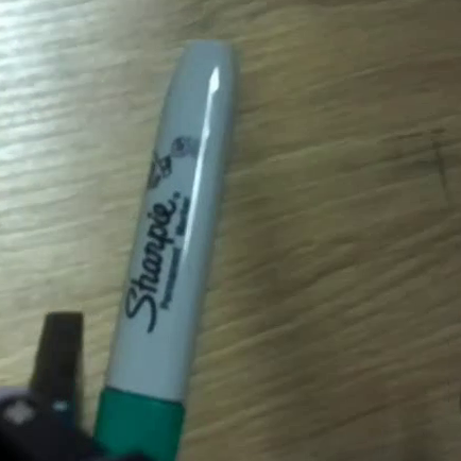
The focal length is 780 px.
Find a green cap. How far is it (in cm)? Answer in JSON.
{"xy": [139, 422], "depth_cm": 17.7}
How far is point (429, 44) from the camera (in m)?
0.21
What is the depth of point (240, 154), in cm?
20.1
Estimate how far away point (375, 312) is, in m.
0.20
